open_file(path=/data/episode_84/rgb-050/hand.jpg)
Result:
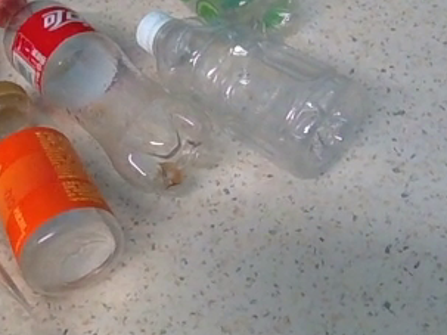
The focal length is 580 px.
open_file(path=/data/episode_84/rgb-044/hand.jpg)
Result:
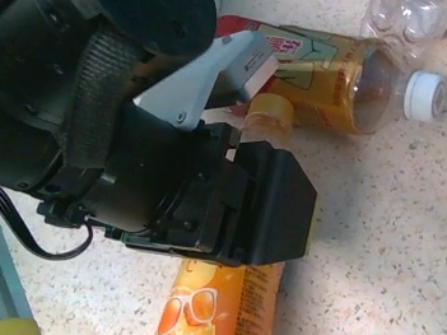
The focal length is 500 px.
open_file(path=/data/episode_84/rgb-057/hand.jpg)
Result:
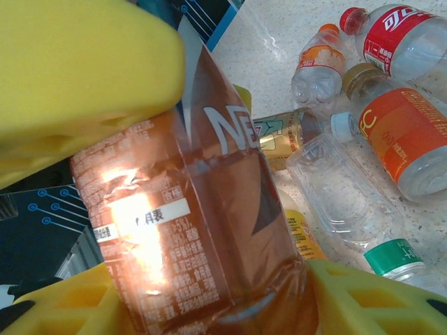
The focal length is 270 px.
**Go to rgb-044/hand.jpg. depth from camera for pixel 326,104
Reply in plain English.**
12.3 inches or so.

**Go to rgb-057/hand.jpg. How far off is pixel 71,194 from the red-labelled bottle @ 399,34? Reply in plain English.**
Somewhere around 26.4 inches.

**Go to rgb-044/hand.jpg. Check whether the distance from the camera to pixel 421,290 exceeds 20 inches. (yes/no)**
no

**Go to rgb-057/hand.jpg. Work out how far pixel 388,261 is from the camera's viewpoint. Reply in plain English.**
The camera is 7.4 inches from pixel 388,261.

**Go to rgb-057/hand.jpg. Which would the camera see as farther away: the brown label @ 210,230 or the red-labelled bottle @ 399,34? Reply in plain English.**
The red-labelled bottle lies farther out.

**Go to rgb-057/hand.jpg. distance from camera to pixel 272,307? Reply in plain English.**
Pixel 272,307 sits about 2.4 inches away.

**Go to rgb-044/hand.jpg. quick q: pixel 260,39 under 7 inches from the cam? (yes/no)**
no

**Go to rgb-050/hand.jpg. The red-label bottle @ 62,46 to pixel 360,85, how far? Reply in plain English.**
Roughly 7.9 inches in a straight line.

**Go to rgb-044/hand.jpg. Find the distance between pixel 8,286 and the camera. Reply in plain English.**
That's 16.5 inches.

